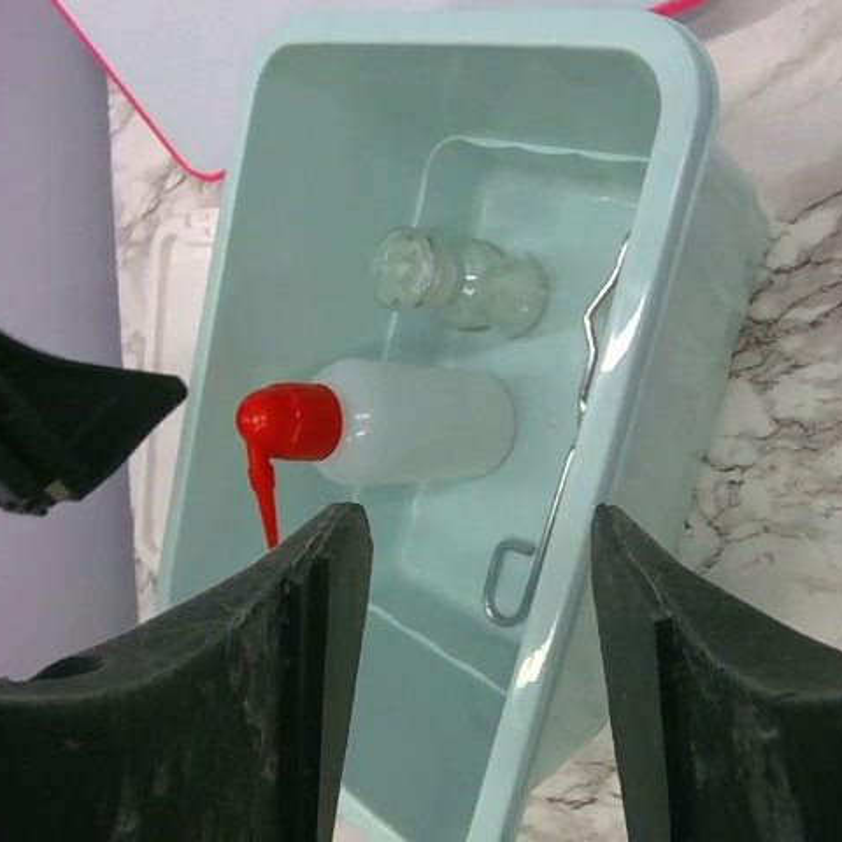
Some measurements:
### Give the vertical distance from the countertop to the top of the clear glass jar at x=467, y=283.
9.0 centimetres

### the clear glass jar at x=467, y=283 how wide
4.2 centimetres

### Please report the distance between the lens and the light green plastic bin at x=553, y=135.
32.7 centimetres

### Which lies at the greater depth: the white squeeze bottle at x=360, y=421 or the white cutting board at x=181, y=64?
The white cutting board

